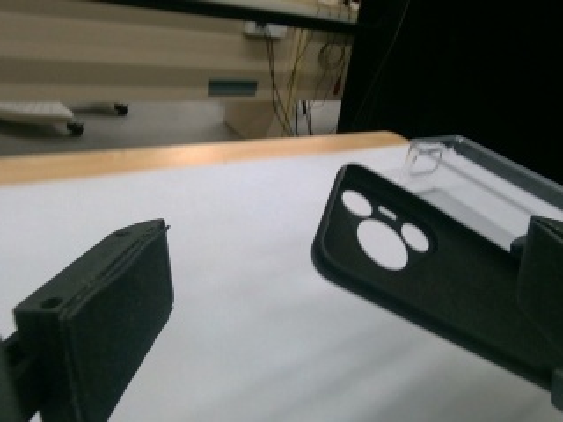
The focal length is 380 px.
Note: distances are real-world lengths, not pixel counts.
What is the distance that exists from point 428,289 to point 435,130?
1485 millimetres

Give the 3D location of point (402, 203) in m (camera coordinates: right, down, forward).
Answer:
(0.064, -0.004, 0.200)

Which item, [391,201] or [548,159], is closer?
[391,201]

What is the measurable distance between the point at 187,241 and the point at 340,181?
17.7cm

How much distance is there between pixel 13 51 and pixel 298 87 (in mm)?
1014

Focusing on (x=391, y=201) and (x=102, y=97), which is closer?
(x=391, y=201)

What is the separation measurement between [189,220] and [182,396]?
167 millimetres

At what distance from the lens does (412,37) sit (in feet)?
4.45

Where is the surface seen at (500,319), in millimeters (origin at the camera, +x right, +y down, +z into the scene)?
(99, 49, 165)

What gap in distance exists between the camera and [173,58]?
1375 millimetres

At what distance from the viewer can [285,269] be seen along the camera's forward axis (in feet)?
1.02

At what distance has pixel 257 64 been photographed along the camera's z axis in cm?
153.8

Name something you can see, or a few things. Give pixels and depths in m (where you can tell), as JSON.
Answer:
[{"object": "case", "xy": [424, 271], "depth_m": 0.171}, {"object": "clear tray", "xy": [495, 176]}]

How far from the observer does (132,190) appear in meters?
0.37

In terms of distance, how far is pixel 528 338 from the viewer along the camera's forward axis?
6.34 inches

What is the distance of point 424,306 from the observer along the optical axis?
0.15m

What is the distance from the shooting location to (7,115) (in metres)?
1.66

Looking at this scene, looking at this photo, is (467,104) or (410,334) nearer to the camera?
(410,334)
